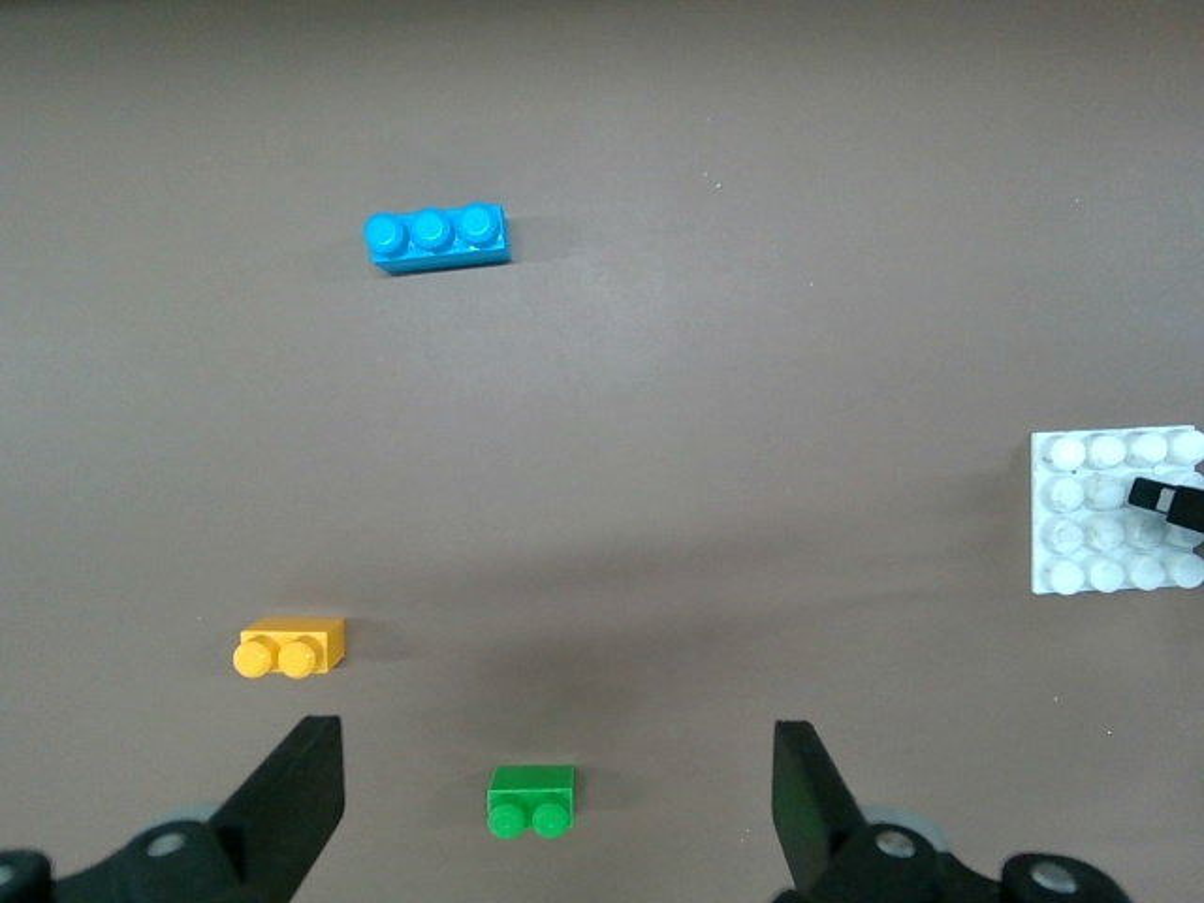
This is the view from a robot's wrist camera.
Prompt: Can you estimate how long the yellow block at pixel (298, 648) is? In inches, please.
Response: It's about 3 inches long.

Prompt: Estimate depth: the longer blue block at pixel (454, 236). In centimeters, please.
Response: 50 centimeters or so.

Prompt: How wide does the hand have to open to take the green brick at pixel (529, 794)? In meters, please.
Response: Looks like 0.06 meters.

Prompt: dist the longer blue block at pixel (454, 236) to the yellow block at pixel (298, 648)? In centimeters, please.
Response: 31 centimeters

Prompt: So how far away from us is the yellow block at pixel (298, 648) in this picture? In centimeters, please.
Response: Roughly 51 centimeters.

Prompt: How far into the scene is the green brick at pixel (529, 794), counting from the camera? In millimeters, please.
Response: Somewhere near 535 millimeters.

